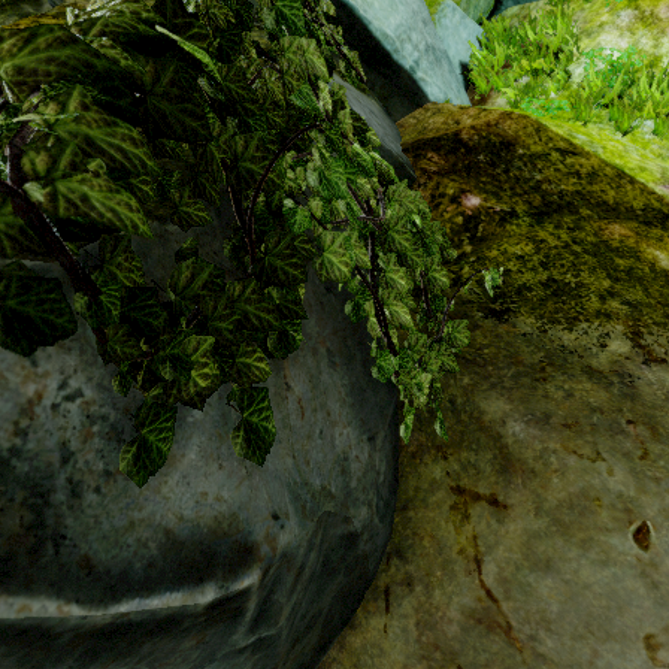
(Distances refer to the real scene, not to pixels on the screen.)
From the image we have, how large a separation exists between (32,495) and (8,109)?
0.79m

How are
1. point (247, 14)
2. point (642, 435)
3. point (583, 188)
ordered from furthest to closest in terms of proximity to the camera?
1. point (583, 188)
2. point (642, 435)
3. point (247, 14)

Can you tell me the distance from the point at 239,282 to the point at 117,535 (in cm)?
57

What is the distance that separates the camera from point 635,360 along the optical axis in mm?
2516

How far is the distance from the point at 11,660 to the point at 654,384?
274cm

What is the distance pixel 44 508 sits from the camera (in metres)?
0.85

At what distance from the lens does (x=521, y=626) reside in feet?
6.31

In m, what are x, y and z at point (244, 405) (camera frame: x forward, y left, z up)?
(1.18, 0.21, -0.17)

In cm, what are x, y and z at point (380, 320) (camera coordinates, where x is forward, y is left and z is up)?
(176, -17, 6)

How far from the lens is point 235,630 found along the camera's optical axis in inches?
47.6

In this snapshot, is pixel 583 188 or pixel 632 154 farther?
pixel 632 154

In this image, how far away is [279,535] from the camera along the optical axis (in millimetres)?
1219

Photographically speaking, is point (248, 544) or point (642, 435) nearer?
point (248, 544)

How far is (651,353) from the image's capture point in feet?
8.39

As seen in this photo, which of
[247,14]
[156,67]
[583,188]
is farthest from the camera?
[583,188]

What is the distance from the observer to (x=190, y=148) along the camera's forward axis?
1433 millimetres

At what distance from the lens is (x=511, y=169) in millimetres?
3321

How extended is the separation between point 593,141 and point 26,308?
14.1 ft

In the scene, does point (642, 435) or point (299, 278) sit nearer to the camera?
point (299, 278)

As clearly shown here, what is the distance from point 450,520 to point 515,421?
507 mm

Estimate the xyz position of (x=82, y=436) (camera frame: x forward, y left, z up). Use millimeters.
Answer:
(921, 457, -184)

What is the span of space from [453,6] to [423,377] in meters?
6.18

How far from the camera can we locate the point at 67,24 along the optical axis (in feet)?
3.55
